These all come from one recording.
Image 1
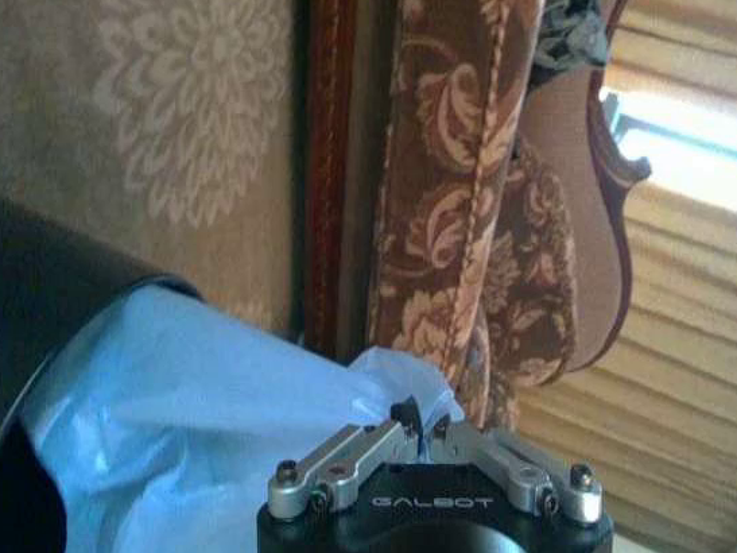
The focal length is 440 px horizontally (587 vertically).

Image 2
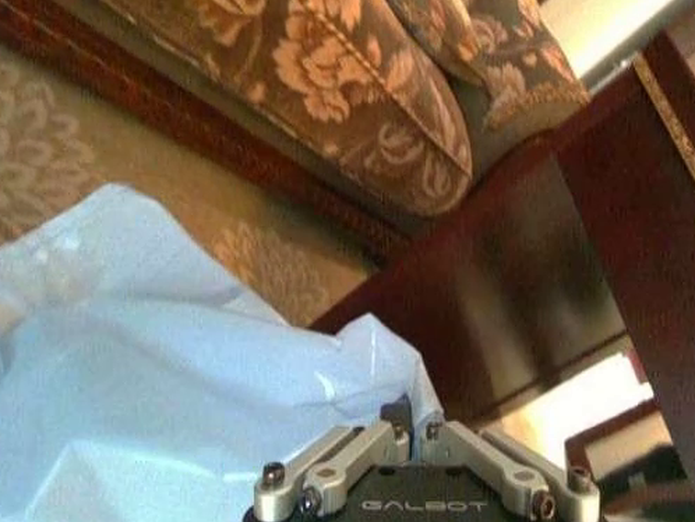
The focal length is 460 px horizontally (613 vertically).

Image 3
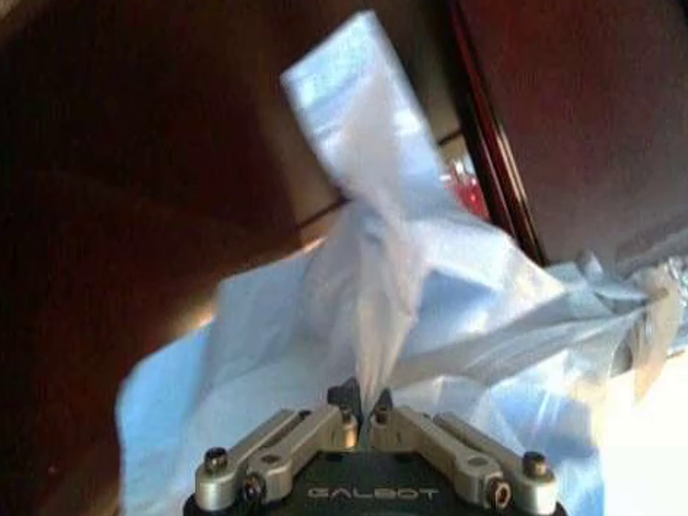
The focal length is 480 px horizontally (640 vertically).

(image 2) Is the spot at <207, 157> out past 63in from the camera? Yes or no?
no

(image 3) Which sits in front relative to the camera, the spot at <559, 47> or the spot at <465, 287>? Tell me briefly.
That would be the spot at <465, 287>.

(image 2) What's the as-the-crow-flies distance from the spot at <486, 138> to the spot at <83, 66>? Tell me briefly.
Somewhere around 36.1in.

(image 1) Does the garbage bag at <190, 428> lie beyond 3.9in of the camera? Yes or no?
yes

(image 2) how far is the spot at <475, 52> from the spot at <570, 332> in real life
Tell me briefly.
Just about 23.2in.

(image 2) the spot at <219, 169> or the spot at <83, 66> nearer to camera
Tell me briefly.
The spot at <83, 66> is closer.

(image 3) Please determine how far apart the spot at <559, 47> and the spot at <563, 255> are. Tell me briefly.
Looks like 4.1in.

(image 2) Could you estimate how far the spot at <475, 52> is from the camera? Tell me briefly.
Roughly 45.4in from the viewpoint.

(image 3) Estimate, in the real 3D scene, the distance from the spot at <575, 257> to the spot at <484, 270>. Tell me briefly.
About 3.6in apart.

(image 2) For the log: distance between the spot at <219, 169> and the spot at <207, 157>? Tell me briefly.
My estimate is 3.4in.

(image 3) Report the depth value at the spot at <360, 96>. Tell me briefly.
It's 9.8in away.

